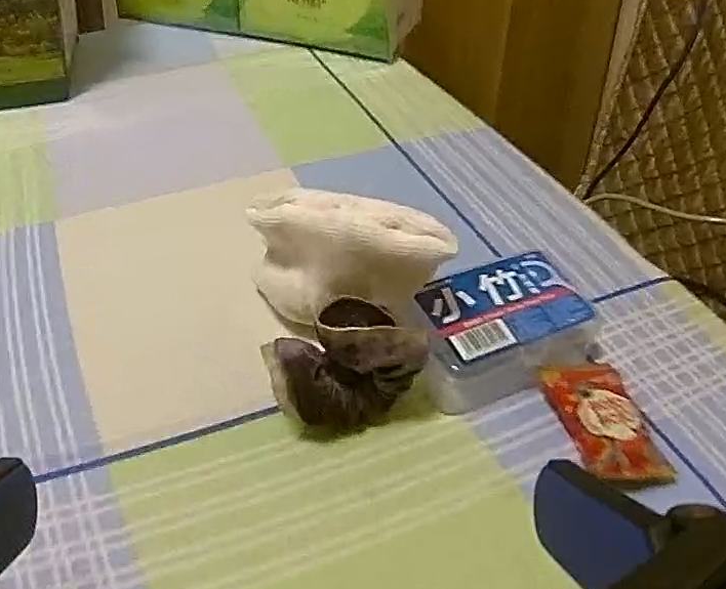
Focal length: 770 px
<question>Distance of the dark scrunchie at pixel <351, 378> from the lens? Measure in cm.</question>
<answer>30.1 centimetres.</answer>
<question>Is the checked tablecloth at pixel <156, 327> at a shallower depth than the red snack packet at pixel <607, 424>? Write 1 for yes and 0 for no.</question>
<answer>0</answer>
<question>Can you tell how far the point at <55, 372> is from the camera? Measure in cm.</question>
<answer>32.5 centimetres.</answer>
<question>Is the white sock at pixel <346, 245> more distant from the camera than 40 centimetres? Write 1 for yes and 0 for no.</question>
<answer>0</answer>
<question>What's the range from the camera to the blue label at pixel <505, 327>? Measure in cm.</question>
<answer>32.6 centimetres.</answer>
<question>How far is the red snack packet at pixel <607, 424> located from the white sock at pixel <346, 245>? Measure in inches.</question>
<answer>5.1 inches.</answer>
